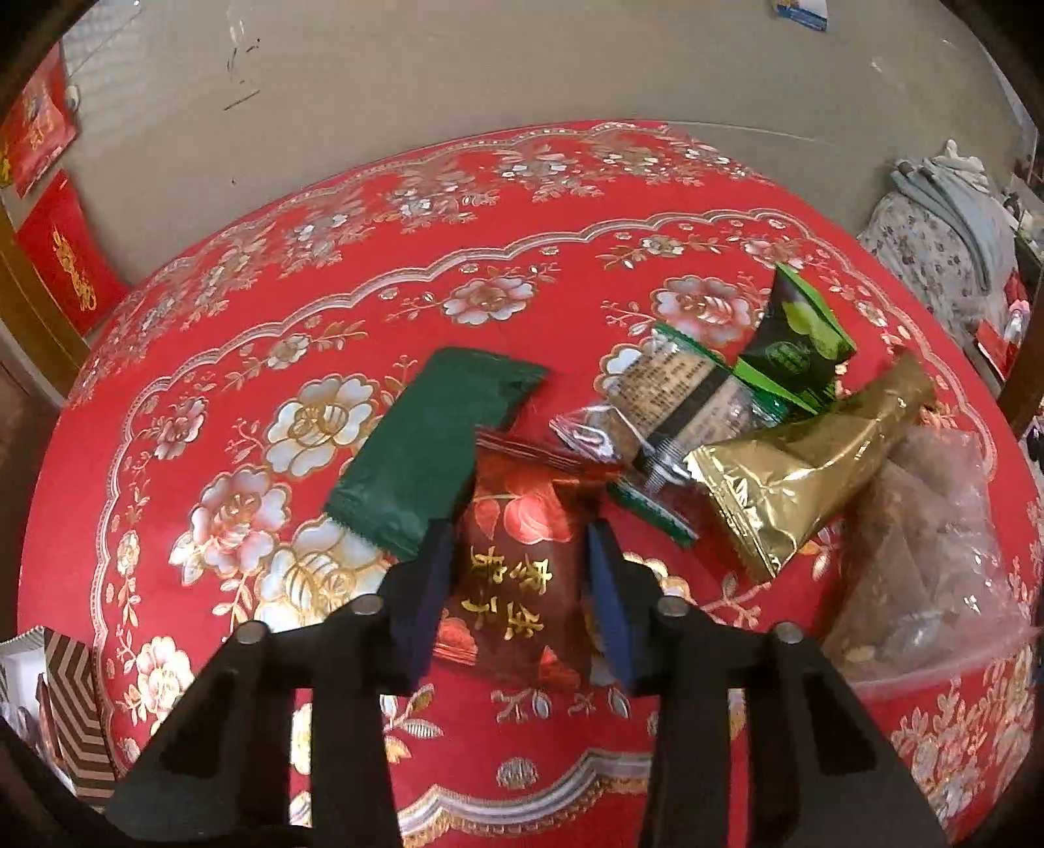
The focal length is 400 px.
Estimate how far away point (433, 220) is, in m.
0.269
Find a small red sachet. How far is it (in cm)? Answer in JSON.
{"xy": [513, 620], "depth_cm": 10.3}
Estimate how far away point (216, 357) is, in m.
0.210
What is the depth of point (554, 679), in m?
0.097
